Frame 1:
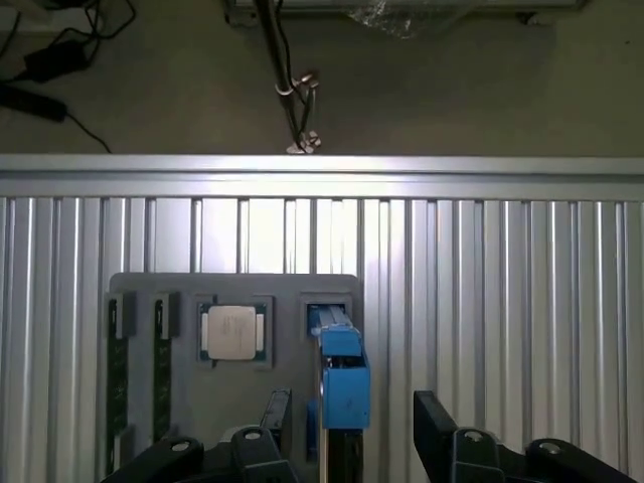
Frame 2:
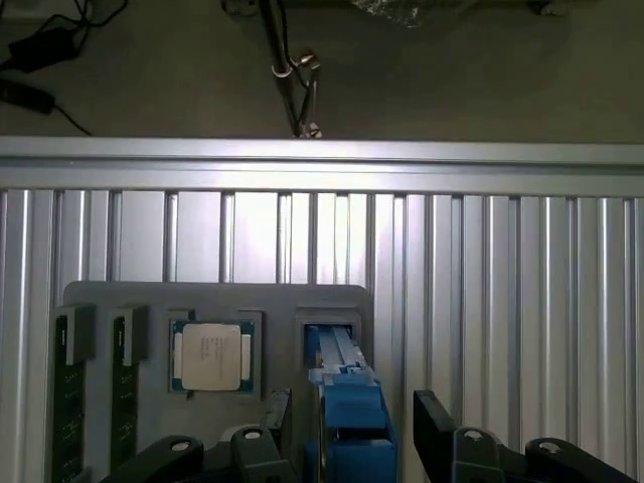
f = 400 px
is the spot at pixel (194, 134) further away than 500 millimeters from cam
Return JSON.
{"answer": true}
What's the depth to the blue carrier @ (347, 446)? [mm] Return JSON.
{"answer_mm": 109}
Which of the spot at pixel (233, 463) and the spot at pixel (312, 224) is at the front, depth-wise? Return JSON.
{"answer": "spot at pixel (233, 463)"}
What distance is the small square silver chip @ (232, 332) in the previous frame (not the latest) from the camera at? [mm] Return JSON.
{"answer_mm": 305}
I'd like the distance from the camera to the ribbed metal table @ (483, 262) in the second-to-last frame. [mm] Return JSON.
{"answer_mm": 331}
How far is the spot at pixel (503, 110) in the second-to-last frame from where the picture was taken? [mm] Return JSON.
{"answer_mm": 1166}
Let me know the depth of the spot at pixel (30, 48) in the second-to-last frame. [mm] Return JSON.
{"answer_mm": 1162}
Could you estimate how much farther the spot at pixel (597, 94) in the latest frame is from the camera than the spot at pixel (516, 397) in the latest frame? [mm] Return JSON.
{"answer_mm": 846}
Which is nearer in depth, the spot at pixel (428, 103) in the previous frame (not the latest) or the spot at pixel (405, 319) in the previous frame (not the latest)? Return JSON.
{"answer": "spot at pixel (405, 319) in the previous frame (not the latest)"}
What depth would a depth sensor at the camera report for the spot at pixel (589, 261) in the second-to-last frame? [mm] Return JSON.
{"answer_mm": 332}
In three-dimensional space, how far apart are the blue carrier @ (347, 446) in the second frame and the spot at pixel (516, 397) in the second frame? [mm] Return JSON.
{"answer_mm": 209}
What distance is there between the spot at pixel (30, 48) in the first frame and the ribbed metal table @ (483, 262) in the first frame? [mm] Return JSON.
{"answer_mm": 1429}
